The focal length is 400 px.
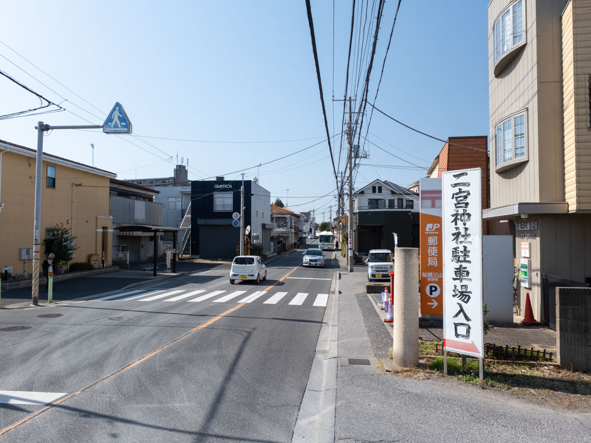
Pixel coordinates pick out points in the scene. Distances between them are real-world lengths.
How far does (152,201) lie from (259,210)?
13.3 m

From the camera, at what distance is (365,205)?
43670 mm

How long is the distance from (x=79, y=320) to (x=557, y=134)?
13.9 m

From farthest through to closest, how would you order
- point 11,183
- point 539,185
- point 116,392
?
point 11,183 → point 539,185 → point 116,392

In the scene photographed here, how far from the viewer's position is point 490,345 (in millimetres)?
7372

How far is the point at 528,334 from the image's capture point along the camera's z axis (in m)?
9.15

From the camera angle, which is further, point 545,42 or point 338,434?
point 545,42

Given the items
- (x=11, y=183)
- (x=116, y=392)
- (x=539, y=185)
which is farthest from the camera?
(x=11, y=183)

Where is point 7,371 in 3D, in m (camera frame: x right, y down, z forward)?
(-4.83, 2.52, 6.88)

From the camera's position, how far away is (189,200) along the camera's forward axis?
47164 millimetres

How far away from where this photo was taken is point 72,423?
4.91 m

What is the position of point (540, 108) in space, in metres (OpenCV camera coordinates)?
(6.43, -2.96, 10.28)

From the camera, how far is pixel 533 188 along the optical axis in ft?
34.0

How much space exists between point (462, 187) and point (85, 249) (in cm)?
2512

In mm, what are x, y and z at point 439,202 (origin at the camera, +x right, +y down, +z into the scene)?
(3729, -482, 10215)

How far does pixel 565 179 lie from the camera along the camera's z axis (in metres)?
9.93

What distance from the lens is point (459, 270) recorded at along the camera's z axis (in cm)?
646

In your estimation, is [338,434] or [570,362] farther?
[570,362]

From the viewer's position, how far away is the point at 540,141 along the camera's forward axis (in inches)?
402

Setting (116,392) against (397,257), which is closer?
(116,392)

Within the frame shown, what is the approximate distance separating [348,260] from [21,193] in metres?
21.0

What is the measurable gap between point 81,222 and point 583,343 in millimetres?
26252

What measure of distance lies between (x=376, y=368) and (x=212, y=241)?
38.0 metres
